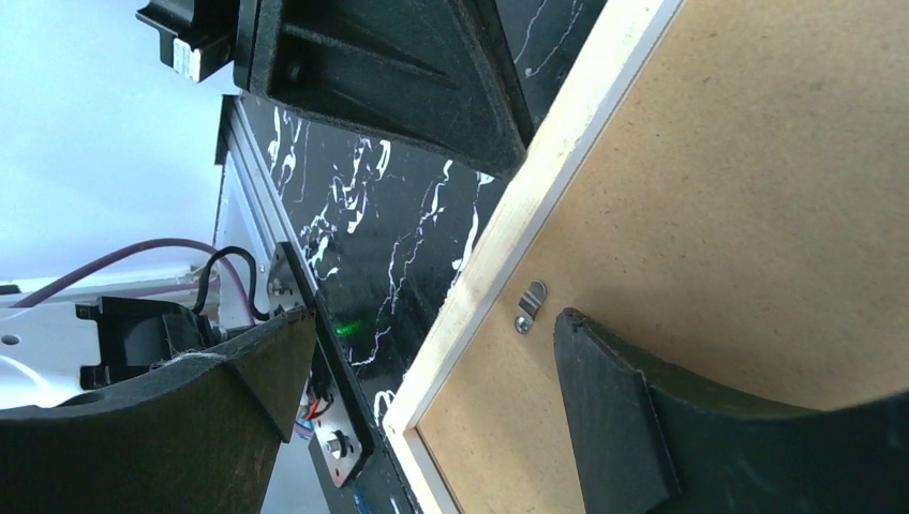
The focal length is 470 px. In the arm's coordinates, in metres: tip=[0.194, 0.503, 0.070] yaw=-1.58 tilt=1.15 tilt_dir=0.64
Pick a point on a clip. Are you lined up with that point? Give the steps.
Clip: at (530, 305)
Going straight down, the gripper lands at: (513, 305)
Error right in the picture ~ 0.008 m
Error up in the picture ~ 0.001 m
Picture right, in the arm's axes = (cos(yaw), sin(yaw)) = (cos(-1.58), sin(-1.58)) = (-0.009, -1.000)
Picture up, in the arm's axes = (-sin(yaw), cos(yaw)) = (1.000, -0.009)
Move = error right * picture right + error up * picture up = 0.008 * (-0.009, -1.000) + 0.001 * (1.000, -0.009) = (0.001, -0.008) m
New position = tip + move = (0.194, 0.503) + (0.001, -0.008) = (0.195, 0.495) m
Distance to move = sqrt(0.001**2 + (-0.008)**2) = 0.008 m
Lined up (within 0.02 m)? 0.008 < 0.02, so yes
